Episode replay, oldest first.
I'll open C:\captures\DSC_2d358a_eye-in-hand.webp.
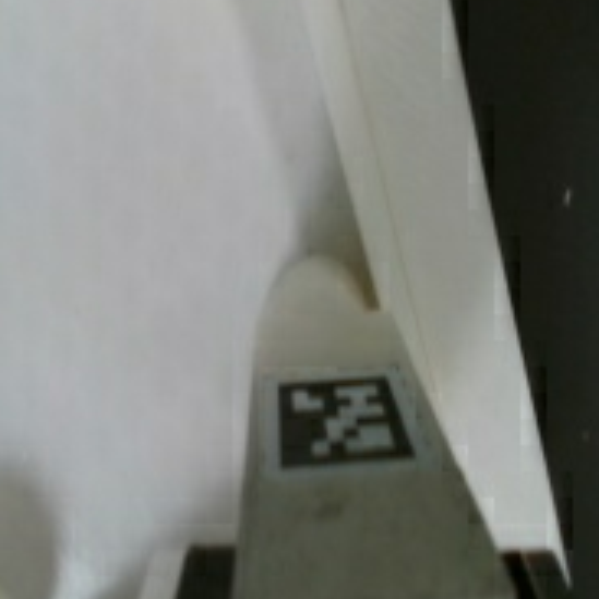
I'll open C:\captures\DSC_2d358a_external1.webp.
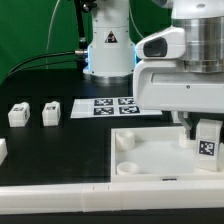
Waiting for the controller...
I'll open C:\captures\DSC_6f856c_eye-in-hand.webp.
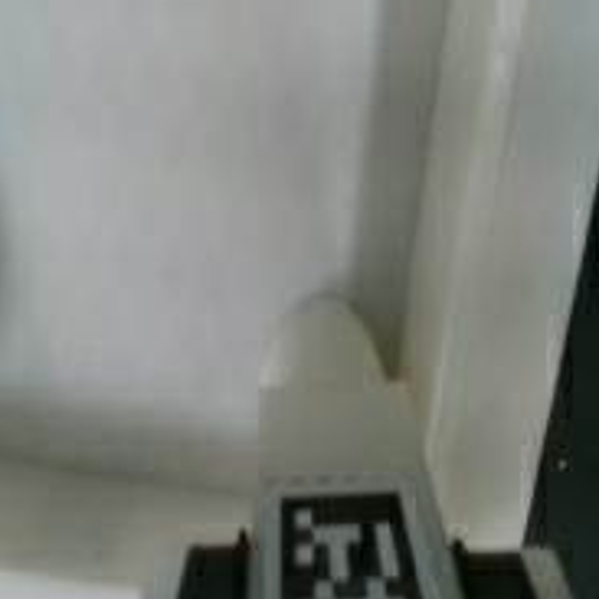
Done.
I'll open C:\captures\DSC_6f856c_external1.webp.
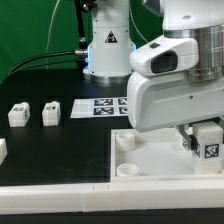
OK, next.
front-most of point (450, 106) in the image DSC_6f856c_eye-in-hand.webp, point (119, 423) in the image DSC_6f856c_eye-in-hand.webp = point (450, 106) in the image DSC_6f856c_eye-in-hand.webp
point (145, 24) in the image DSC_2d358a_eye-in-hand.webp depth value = 5 inches
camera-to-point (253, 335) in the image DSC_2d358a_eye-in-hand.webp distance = 6 inches
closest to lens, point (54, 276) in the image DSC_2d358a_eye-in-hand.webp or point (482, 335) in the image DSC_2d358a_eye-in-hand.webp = point (482, 335) in the image DSC_2d358a_eye-in-hand.webp
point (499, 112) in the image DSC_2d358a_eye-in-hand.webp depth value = 5 inches
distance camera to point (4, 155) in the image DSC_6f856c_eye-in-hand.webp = 5 inches
